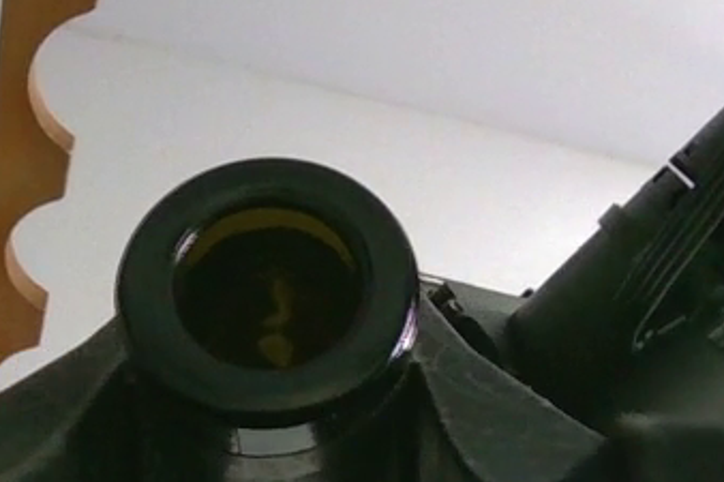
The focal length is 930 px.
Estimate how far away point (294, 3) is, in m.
0.77
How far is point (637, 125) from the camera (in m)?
0.87
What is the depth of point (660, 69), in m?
0.78
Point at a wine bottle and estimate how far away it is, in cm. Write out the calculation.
Pixel: (264, 281)
Edge pixels: (148, 427), (390, 427)
Size in pixels = 390 − 148 = 242 px
Physical size ≈ 2.7 cm
Depth = focal length × physical size / size in pixels = 930 × 2.7 / 242 = 10.4 cm
